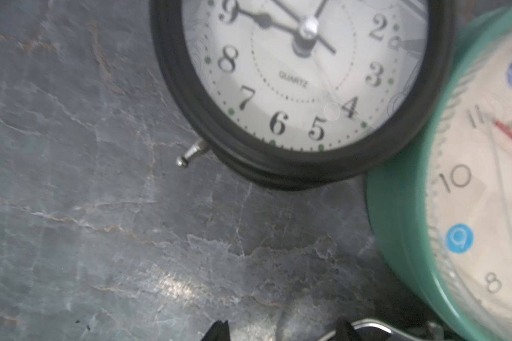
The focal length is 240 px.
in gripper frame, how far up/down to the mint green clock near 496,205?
4.6 cm up
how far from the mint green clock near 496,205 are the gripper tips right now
9.1 cm
